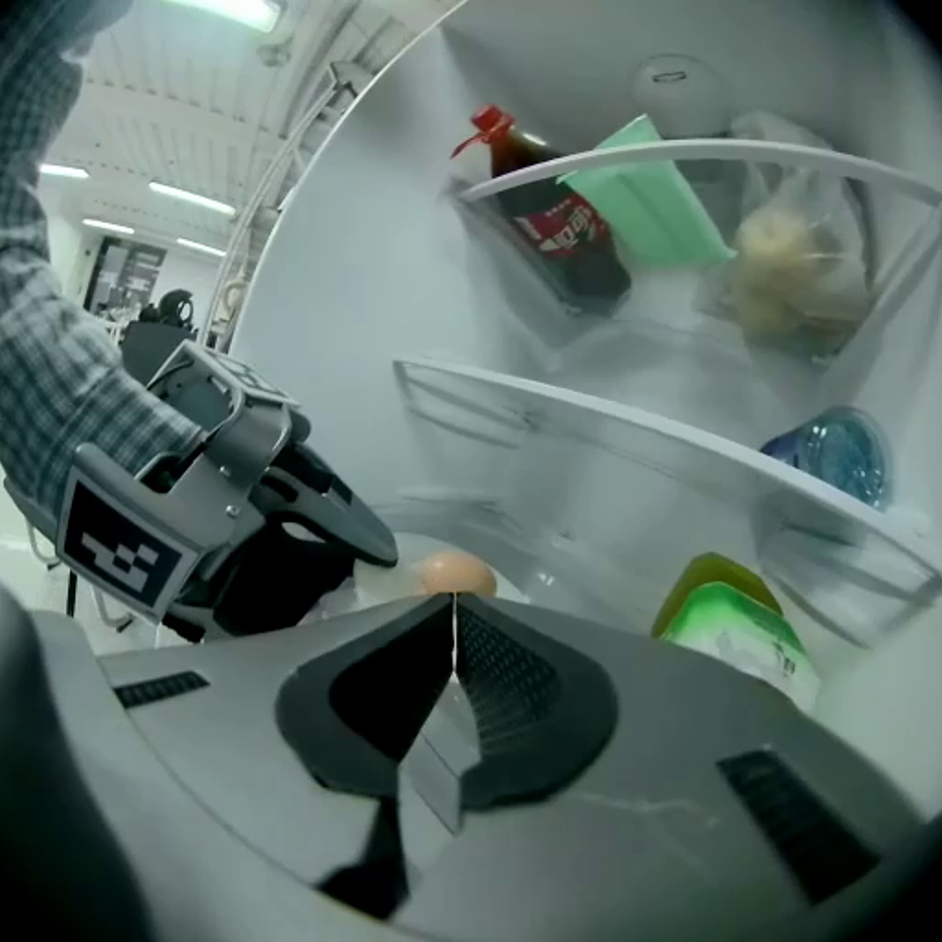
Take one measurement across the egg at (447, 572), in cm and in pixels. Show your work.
Actual span ~ 5.7 cm
Opposite edges: (416, 571), (493, 574)
Apparent span = sqrt((493 - 416)**2 + (574 - 571)**2) = 77 px
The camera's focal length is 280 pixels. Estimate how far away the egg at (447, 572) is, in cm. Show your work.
Distance = focal length * actual span / apparent span = 280 * 5.7 / 77 = 20.7 cm
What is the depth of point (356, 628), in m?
0.076
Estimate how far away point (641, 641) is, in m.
0.064
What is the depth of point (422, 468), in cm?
35.8
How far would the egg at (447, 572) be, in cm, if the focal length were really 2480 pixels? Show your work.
Distance = focal length * actual span / apparent span = 2480 * 5.7 / 77 = 183.6 cm
